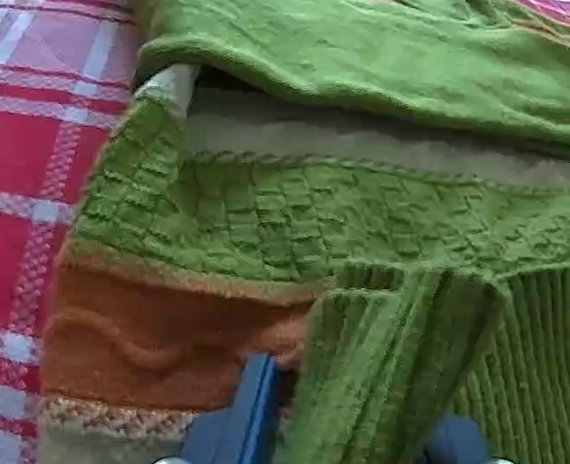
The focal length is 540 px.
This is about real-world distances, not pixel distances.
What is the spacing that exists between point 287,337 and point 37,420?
0.063 m

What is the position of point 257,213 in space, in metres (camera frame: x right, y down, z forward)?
(-0.008, -0.005, 0.149)

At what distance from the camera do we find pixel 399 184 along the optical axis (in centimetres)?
17.4

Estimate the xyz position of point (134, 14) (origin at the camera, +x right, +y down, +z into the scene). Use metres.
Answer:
(-0.063, -0.088, 0.200)

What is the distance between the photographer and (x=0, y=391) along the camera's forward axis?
10.8cm

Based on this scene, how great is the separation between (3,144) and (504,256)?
162 mm

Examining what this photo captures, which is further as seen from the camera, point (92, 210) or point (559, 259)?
point (559, 259)

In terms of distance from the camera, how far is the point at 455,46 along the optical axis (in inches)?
9.91

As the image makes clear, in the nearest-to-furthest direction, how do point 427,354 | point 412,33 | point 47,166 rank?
point 427,354
point 47,166
point 412,33

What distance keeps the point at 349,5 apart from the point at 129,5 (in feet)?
0.351

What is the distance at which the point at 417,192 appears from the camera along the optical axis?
0.173 m

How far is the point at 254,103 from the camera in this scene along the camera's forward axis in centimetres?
17.9

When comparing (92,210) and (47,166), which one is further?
(47,166)

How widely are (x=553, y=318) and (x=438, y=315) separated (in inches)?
3.00

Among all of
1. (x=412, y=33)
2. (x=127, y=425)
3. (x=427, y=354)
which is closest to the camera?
(x=427, y=354)

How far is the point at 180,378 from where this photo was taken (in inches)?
4.56

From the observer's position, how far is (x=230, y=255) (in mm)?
138

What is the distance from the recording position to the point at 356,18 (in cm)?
23.5

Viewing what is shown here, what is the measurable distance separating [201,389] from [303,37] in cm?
14.1

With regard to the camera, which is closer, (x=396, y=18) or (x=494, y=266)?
(x=494, y=266)

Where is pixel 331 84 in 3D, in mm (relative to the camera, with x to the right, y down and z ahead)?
(16, -51, 181)

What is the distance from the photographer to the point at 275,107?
181 mm

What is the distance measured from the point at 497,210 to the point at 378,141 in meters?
0.049
